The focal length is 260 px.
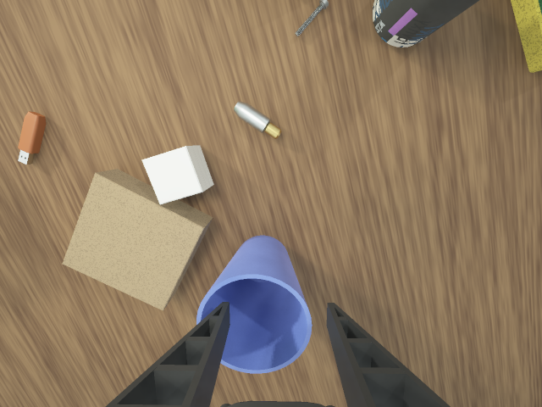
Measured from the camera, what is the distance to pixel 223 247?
262 millimetres

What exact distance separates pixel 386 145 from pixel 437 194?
0.228 ft

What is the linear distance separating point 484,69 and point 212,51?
23.2 cm

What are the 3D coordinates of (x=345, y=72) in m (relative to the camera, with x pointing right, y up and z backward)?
(0.064, 0.113, -0.221)

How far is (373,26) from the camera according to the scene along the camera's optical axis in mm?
212

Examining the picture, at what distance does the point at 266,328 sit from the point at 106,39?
0.279m

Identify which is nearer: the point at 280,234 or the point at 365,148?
the point at 365,148

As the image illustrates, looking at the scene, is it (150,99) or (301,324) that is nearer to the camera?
(301,324)

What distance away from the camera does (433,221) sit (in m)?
0.250

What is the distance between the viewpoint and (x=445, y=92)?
22.2cm

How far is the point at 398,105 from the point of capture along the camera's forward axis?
22.6 cm

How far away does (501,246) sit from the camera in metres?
0.254

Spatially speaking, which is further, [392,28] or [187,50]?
[187,50]

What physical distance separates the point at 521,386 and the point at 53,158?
1.824 ft

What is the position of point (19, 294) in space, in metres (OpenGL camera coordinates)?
(-0.278, -0.100, -0.283)

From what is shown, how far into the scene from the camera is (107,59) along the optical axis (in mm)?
224

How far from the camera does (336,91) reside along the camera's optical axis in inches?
8.84
